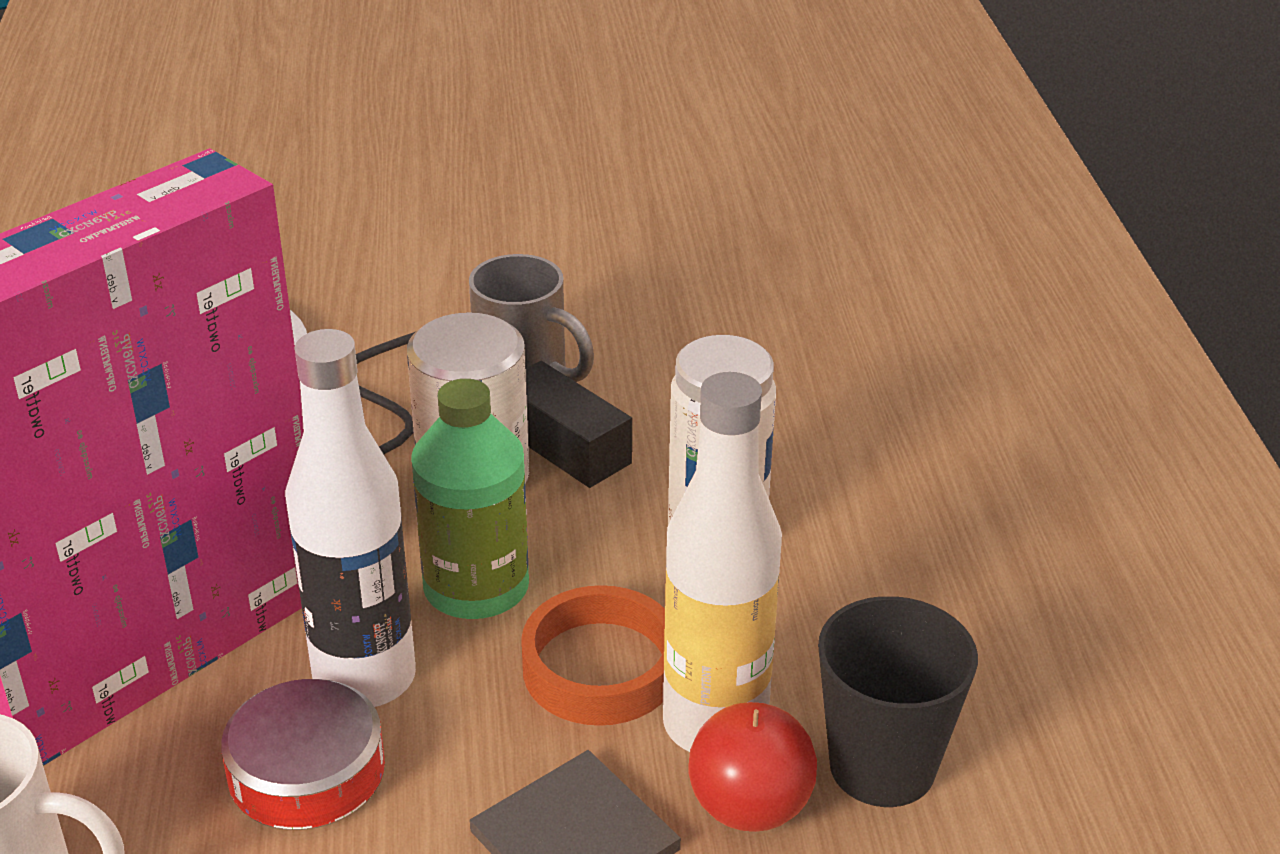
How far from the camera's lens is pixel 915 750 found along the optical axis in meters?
0.915

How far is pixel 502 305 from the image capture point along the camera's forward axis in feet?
3.932

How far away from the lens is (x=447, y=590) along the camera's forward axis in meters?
1.056

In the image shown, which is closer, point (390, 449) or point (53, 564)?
point (53, 564)

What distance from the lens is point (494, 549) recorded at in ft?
3.404

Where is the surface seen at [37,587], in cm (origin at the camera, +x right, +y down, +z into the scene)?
(-31.2, 8.3, 91.1)

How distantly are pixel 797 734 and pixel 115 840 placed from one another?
1.130 feet

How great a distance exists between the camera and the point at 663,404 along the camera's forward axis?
1243 mm

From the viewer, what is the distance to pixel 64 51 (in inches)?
66.63

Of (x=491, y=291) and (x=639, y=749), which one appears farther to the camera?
(x=491, y=291)

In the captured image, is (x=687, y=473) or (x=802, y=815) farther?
(x=687, y=473)

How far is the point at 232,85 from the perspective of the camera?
1637mm

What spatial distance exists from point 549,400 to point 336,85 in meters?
0.593

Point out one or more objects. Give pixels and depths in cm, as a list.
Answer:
- bottle (347,531): 92.7 cm

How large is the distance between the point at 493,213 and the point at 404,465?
0.338m

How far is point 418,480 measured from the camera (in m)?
1.020

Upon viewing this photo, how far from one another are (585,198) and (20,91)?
0.560 m

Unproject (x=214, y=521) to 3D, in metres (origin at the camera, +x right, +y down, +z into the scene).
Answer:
(-0.238, 0.053, 0.985)
